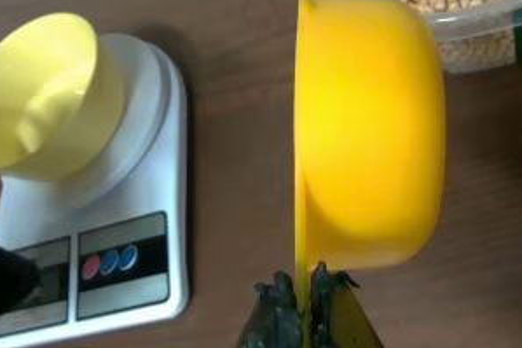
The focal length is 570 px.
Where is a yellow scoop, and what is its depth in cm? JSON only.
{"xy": [370, 102], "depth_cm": 10.2}
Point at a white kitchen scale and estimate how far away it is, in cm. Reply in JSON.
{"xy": [95, 226], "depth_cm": 36.6}
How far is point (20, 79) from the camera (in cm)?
40.6
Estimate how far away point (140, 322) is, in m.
0.329
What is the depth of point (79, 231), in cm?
36.9
